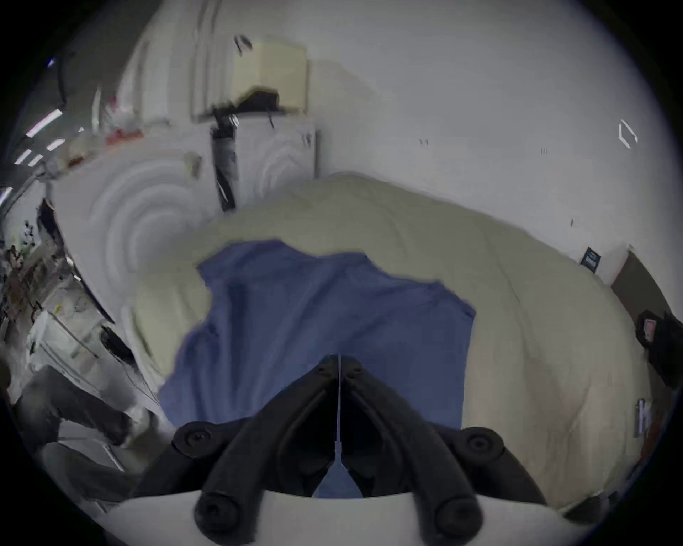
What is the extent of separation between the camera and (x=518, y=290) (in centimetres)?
37.6

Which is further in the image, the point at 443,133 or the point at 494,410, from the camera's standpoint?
the point at 443,133

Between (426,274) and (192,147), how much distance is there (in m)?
0.753

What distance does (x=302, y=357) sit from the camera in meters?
0.250

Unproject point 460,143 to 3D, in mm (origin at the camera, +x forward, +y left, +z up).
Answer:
(757, -594, 655)

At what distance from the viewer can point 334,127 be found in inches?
39.86

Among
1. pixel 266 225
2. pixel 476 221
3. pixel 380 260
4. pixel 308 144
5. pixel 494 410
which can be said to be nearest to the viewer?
pixel 494 410

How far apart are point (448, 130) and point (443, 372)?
1071 mm

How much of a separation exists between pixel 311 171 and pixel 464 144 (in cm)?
85.3

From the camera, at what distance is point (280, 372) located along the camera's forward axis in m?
0.230

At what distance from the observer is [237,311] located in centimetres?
29.1

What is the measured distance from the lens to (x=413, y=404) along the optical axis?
0.204m

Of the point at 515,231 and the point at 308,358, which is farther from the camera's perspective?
the point at 515,231

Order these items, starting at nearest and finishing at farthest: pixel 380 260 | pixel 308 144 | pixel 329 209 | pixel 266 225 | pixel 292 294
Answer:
pixel 292 294, pixel 380 260, pixel 266 225, pixel 329 209, pixel 308 144

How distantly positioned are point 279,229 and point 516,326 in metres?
0.588

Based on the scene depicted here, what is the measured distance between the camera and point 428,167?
0.913 m

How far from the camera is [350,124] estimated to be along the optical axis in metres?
0.963

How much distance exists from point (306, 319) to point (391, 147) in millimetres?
1050

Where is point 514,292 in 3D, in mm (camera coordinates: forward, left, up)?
(367, -412, -45)

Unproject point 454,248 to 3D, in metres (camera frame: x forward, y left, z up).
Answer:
(0.490, -0.303, 0.069)

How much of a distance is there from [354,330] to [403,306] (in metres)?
0.098

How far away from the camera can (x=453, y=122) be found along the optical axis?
713 mm

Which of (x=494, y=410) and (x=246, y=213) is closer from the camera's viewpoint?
(x=494, y=410)
